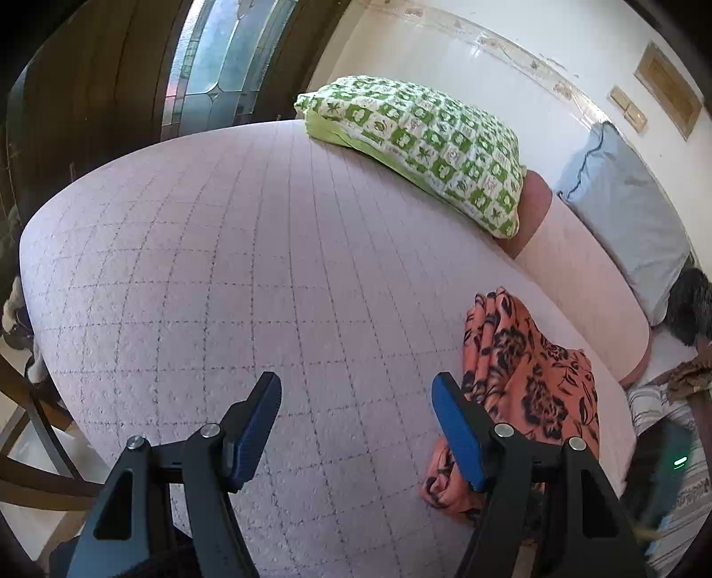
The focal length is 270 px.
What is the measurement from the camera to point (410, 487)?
160 mm

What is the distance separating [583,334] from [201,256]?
89.6cm

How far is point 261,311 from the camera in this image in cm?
20.3

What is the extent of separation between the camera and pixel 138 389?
0.125 m

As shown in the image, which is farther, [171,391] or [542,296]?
[542,296]

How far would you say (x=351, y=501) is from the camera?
140 mm

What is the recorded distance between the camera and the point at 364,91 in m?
0.420

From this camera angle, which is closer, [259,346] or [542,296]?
[259,346]

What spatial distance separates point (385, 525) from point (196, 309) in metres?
0.201

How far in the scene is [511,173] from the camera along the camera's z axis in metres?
0.455

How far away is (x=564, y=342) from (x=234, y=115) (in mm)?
1133

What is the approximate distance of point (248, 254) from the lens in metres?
0.233

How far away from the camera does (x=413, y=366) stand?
23.2 cm

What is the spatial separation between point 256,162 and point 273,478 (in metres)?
0.389

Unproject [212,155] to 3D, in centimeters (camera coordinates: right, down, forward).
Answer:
(-20.5, -21.4, 31.6)

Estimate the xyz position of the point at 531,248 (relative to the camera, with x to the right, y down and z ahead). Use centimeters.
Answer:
(45.1, -13.9, 57.9)

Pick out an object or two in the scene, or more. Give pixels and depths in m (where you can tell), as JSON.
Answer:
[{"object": "bed", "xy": [223, 267], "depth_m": 0.212}, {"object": "orange floral garment", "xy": [530, 378]}]

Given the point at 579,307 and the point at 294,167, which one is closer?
the point at 294,167
